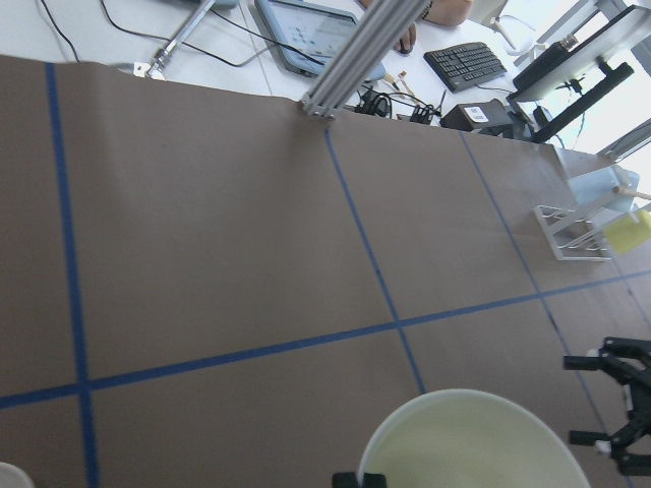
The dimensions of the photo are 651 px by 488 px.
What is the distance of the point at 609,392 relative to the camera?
2.896ft

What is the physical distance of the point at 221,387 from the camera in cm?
48.7

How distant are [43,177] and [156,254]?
0.453ft

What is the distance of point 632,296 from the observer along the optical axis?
3.725 feet

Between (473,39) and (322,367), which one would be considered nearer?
(322,367)

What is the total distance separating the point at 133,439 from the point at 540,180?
3.508ft

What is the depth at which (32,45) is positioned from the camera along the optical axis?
0.691 metres

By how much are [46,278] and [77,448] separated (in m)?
0.159

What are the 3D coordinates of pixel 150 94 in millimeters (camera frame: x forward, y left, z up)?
(623, 232, 201)

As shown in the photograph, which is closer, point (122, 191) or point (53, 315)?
point (53, 315)

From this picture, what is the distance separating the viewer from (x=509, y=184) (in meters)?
1.059

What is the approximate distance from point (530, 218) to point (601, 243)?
0.275 meters

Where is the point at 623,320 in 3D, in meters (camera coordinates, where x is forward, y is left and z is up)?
(1.049, -0.660, -0.165)

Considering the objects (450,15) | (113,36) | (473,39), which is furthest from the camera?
(473,39)

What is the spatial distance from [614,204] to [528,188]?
7.54 inches

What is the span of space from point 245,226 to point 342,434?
0.277 m

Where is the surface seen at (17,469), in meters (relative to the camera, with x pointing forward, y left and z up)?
(0.363, 0.239, -0.173)

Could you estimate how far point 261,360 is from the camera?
0.527 metres

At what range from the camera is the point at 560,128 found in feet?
4.590

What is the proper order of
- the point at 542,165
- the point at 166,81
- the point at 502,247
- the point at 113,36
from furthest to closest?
the point at 542,165
the point at 502,247
the point at 113,36
the point at 166,81

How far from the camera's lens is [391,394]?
0.600 m

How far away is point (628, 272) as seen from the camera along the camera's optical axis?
1.185 meters

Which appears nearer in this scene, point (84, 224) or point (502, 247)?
point (84, 224)
